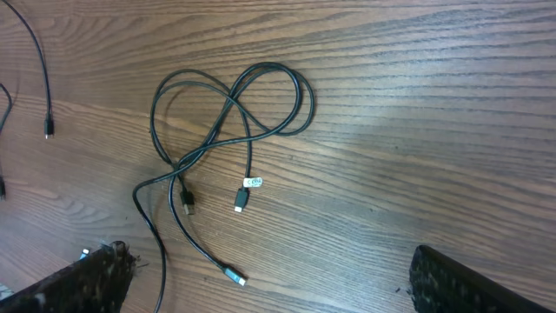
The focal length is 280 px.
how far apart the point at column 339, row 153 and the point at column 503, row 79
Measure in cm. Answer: Approximately 13.7 centimeters.
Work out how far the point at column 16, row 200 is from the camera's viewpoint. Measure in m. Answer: Approximately 0.547 meters.
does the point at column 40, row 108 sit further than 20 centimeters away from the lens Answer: Yep.
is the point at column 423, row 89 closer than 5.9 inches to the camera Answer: Nope.
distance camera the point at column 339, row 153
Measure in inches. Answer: Approximately 10.6 inches.
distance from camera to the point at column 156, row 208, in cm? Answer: Approximately 38.5 centimeters.
